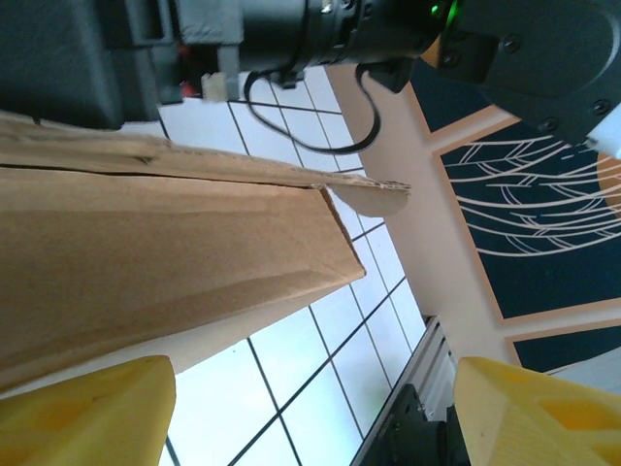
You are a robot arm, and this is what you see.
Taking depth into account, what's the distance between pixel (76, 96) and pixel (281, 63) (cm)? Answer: ~8.0 cm.
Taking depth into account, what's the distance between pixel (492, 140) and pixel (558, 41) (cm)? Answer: ~53.2 cm.
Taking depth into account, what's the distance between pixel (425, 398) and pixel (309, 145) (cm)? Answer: ~41.0 cm.
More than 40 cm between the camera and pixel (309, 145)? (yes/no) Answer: Yes.
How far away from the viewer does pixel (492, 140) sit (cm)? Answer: ~61.7 cm.
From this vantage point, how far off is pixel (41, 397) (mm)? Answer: ~71 mm.
